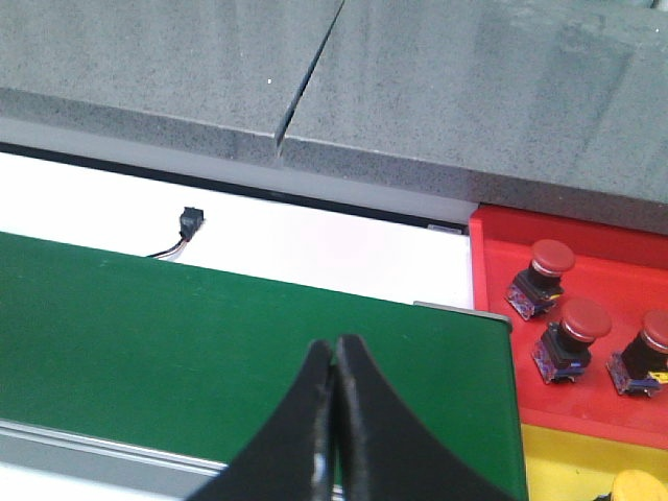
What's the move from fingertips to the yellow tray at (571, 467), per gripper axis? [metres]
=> right: 0.179 metres, then down: 0.232 metres, then forward: 0.214 metres
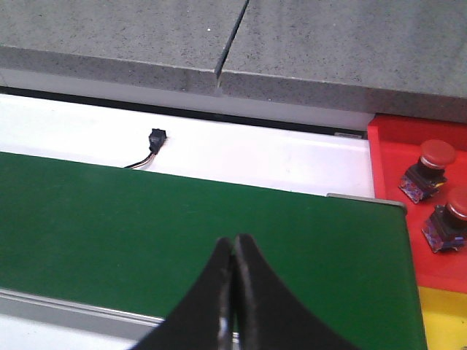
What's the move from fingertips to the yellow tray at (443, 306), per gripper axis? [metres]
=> right: 0.202 metres, then down: 0.180 metres, then forward: 0.186 metres
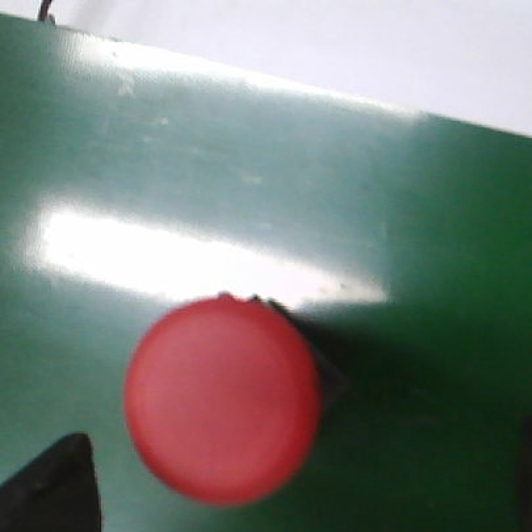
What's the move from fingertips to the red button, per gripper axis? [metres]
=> left: 0.018 metres, then up: 0.010 metres, then forward: 0.011 metres
